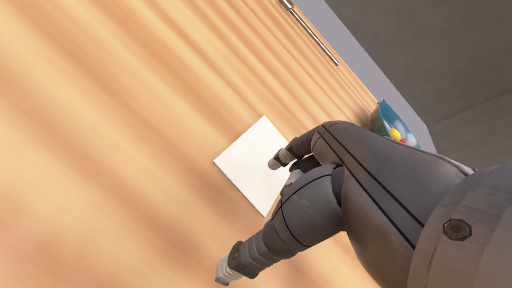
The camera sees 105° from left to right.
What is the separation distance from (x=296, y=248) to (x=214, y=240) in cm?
8.7

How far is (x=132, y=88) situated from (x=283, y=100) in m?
0.192

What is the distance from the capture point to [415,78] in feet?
16.596

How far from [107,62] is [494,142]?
6288 mm

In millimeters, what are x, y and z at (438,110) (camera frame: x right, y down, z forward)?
(4883, -896, 5297)

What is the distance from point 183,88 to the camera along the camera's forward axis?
19.3 centimetres

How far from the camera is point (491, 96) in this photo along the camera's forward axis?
185.07 inches

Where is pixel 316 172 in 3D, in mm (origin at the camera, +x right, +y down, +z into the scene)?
(24, 11, 78)

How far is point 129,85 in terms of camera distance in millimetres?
162

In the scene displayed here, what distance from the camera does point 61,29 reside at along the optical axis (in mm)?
149

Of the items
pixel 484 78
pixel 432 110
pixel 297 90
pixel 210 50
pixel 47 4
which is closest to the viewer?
pixel 47 4

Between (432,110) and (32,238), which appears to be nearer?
(32,238)

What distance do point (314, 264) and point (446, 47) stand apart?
21.199 feet

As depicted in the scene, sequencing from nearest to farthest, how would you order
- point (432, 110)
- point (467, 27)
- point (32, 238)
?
point (32, 238), point (467, 27), point (432, 110)

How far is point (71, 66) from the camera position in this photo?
14.2 centimetres

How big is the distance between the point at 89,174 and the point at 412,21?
6.262 m

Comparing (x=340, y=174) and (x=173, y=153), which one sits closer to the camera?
(x=340, y=174)

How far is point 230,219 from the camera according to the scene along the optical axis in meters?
0.163

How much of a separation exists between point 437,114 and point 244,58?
711.7cm

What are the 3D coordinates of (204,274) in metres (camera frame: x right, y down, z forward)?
(-0.035, 0.089, 0.135)

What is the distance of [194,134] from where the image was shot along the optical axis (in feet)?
0.582

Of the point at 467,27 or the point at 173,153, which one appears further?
the point at 467,27

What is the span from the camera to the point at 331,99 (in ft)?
1.311
